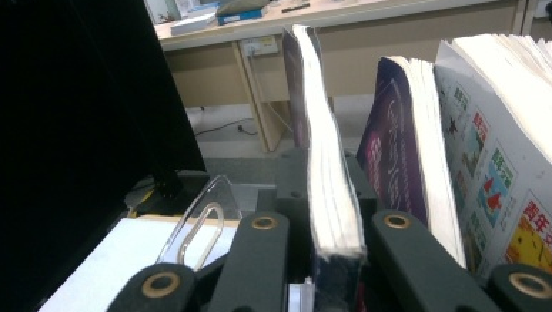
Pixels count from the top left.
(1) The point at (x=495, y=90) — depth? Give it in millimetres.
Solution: 133 millimetres
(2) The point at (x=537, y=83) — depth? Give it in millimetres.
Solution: 130 millimetres
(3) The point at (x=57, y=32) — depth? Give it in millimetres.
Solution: 1217 millimetres
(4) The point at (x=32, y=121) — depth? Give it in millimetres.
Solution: 1161 millimetres
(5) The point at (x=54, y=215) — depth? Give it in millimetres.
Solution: 1256 millimetres
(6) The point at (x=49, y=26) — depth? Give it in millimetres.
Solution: 1186 millimetres
